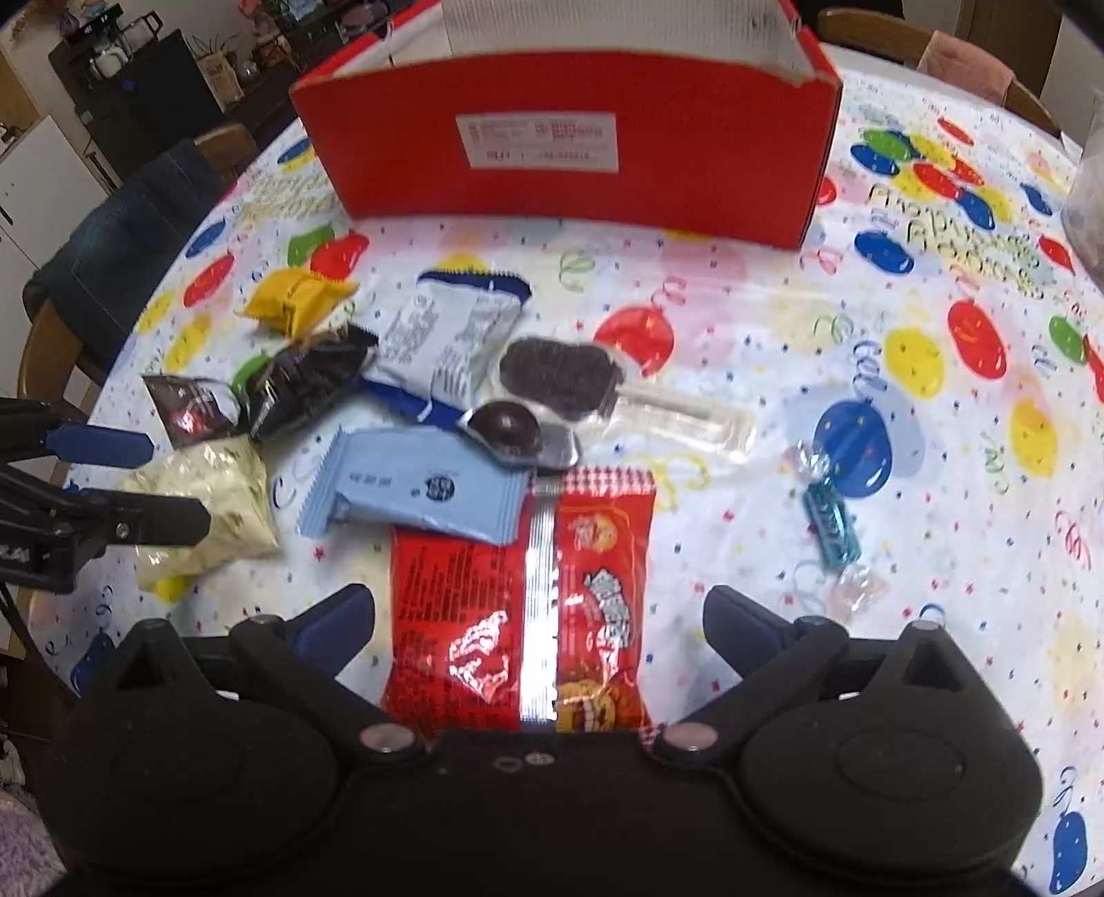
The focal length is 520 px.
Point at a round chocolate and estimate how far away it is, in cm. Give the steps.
Location: (510, 428)
Opposite edges: (479, 407), (540, 449)
Span in the image = √((540 - 479)² + (449 - 407)²) = 74 px
True span ≈ 2.9 cm
Depth = focal length × true span / span in the image = 520 × 2.9 / 74 = 20.4 cm
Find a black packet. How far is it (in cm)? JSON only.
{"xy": [303, 389], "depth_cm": 21.2}
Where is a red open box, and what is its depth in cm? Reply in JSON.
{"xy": [573, 145], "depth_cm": 21.5}
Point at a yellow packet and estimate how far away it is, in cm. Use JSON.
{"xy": [294, 301], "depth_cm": 24.5}
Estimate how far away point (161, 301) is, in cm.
31.4
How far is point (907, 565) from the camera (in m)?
0.16
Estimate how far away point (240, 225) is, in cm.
33.4
